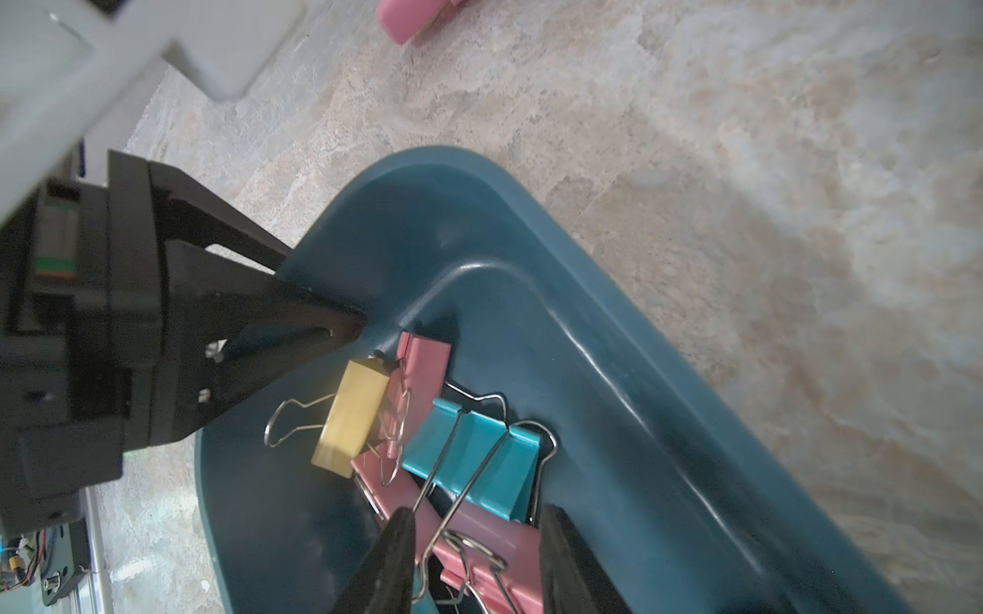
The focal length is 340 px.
pre-approach gripper alignment for the pink clip at (418, 376): 2.7 cm to the left, 0.0 cm up.
lens-to-yellow clip at (360, 395) distance: 16.1 cm.
approach-axis distance from the fingertips to the teal clip at (499, 491): 2.7 cm.
the pink clip at (418, 376) along-axis distance ahead of gripper: 6.5 cm.
left or right from the jaws to the yellow clip at (360, 395): Left.
sideways alignment to the teal clip at (499, 491): 0.8 cm to the right.
